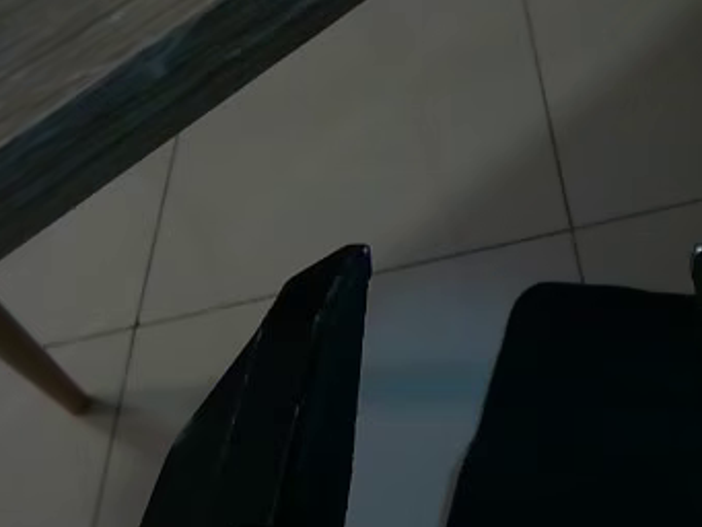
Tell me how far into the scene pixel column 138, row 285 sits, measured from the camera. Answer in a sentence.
In this image, the depth of pixel column 138, row 285 is roughly 1.098 m.

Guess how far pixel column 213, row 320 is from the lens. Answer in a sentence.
The estimated depth of pixel column 213, row 320 from the camera is 1.028 m.

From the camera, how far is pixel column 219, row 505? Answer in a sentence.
Seen from the camera, pixel column 219, row 505 lies at a depth of 0.071 m.

